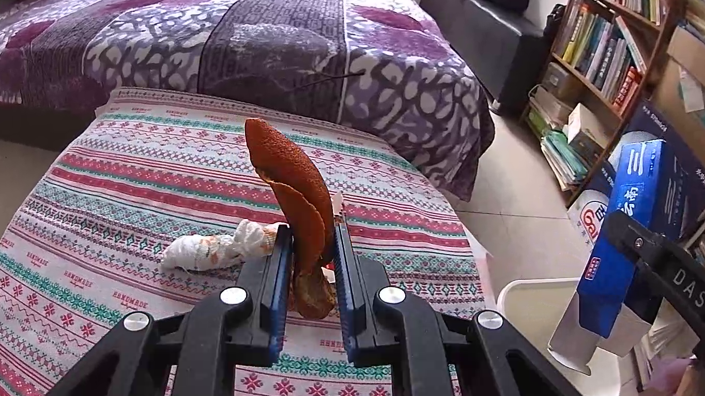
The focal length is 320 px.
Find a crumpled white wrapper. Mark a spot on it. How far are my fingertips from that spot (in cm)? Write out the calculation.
Where the fingertips would meet: pixel (312, 240), depth ≈ 13.1 cm
Crumpled white wrapper: pixel (211, 249), depth ≈ 28.8 cm
Forward = object depth - fingertip depth = 28.8 - 13.1 = 15.7 cm
Right of the fingertips ≈ -9.8 cm
Down from the fingertips ≈ 5.4 cm
Total distance = √(forward² + right² + down²) = √(15.7² + (-9.8)² + 5.4²) = 19.3 cm
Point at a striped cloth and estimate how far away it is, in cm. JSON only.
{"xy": [111, 188], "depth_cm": 34.9}
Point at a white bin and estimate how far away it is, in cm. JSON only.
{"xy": [525, 290], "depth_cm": 31.8}
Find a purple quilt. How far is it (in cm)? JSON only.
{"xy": [215, 21], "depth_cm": 57.4}
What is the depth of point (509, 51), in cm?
103.3
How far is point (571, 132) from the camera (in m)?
0.793
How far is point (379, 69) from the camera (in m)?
0.532
